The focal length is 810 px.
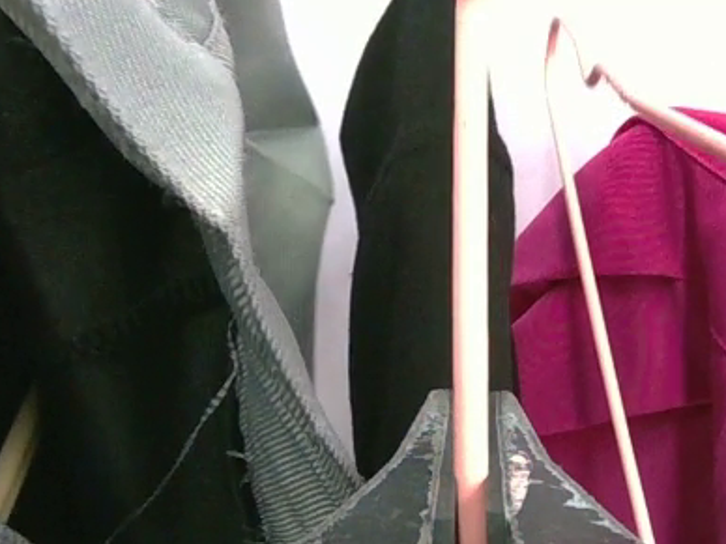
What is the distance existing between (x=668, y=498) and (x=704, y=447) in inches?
1.16

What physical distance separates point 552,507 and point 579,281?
0.239 metres

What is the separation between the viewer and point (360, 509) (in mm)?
91

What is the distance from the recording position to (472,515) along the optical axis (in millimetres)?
91

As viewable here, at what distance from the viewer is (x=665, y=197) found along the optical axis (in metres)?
0.274

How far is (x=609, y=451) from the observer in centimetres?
32.7

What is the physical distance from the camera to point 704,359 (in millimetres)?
274

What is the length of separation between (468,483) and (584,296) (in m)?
0.228

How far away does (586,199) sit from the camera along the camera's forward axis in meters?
0.304

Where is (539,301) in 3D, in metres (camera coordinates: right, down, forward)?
(0.075, 0.013, 0.334)

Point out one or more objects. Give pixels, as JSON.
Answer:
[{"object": "upright pink wire hanger", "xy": [474, 137]}]

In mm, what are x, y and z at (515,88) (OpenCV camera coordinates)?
(78, -93, 408)

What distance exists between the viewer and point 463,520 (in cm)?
9.0

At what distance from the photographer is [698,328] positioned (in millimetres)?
269
